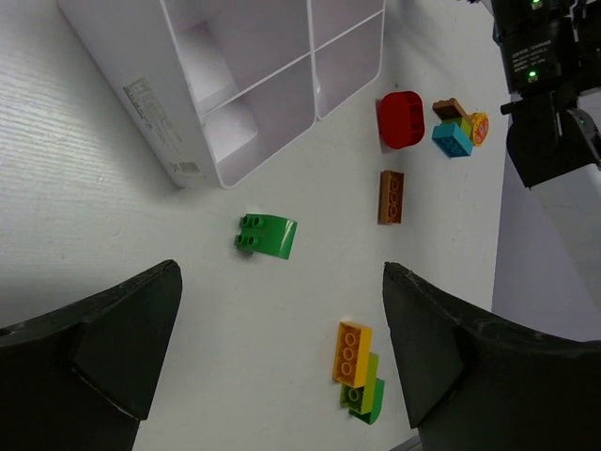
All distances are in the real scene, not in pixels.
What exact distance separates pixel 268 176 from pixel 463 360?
0.275m

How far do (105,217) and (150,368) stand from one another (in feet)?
0.523

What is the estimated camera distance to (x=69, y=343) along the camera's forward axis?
7.6 centimetres

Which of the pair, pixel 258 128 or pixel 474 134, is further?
pixel 474 134

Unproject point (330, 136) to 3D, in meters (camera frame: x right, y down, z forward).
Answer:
(0.038, -0.096, 0.384)

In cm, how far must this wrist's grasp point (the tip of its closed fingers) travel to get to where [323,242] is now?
24.1

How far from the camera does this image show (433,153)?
529mm

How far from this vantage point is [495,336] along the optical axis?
0.239ft

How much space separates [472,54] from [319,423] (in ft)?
1.959

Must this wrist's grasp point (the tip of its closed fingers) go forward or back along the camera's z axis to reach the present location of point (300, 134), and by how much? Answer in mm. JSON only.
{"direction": "forward", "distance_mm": 112}

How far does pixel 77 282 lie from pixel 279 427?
0.795 feet

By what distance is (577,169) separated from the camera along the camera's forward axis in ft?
1.031

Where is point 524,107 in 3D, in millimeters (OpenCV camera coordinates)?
(213, -112, 336)

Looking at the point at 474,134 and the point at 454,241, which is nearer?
the point at 474,134

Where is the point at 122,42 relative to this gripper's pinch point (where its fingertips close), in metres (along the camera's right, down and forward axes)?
(-0.085, -0.115, 0.044)

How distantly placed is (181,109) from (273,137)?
3.87 inches

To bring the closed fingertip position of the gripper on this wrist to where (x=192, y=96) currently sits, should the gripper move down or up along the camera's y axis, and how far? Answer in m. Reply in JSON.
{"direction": "up", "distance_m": 0.082}

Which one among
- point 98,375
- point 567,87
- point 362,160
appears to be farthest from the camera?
point 362,160

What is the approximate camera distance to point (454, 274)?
1.970ft

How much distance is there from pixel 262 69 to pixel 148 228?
14.1 centimetres

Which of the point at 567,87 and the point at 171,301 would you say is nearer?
the point at 171,301

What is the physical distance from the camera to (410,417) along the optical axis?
0.114m

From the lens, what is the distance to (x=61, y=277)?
0.231m

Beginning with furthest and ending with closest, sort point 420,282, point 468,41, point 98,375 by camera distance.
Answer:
1. point 468,41
2. point 420,282
3. point 98,375

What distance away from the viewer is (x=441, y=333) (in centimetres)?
8.9

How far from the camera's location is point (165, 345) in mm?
133

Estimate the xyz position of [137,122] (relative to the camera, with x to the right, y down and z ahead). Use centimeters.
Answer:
(-10.6, -7.2, 24.9)
